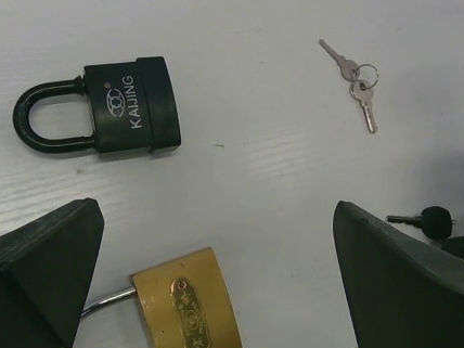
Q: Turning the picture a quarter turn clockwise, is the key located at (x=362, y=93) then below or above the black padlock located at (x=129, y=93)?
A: below
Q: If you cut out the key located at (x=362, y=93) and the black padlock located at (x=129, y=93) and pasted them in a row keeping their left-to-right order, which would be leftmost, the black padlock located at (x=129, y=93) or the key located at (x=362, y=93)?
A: the black padlock
